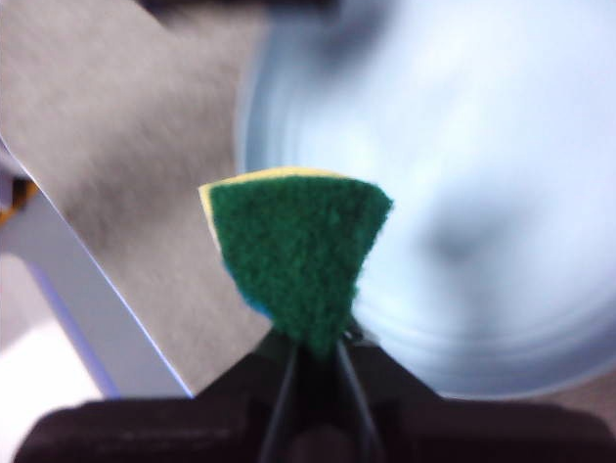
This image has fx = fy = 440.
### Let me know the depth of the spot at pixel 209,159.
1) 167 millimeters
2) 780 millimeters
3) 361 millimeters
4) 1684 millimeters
3

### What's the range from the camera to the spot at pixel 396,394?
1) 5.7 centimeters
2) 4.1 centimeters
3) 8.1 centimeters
3

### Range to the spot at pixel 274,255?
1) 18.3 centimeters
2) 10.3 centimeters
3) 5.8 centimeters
2

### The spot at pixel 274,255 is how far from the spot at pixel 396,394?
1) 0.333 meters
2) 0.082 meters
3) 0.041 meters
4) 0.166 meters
3

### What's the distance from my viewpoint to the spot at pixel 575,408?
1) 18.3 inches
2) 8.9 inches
2

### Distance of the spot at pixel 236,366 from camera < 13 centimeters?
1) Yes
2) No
1

